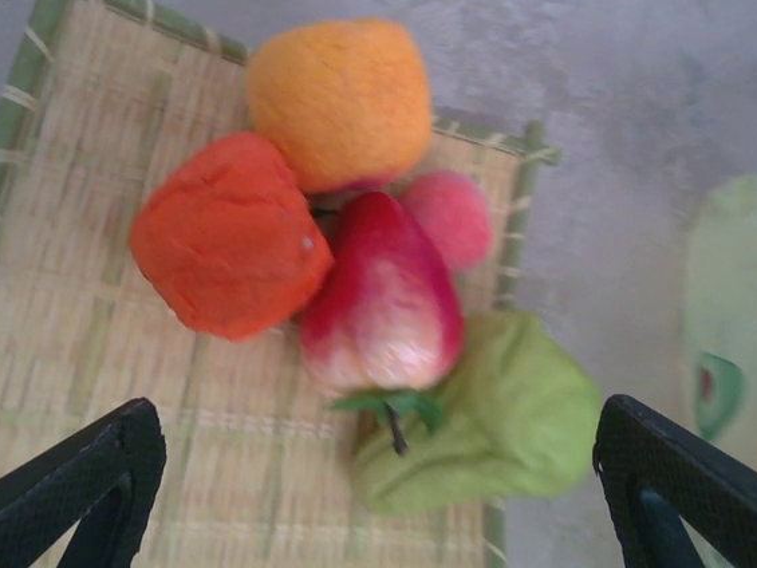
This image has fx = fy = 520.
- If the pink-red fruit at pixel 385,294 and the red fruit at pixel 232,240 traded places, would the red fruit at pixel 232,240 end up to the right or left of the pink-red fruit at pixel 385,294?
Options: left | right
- right
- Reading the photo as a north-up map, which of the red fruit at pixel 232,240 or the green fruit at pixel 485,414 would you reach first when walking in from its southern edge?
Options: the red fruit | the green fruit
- the green fruit
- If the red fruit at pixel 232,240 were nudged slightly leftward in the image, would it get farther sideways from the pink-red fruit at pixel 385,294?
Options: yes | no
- yes
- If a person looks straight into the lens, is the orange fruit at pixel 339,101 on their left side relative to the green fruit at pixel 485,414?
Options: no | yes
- no
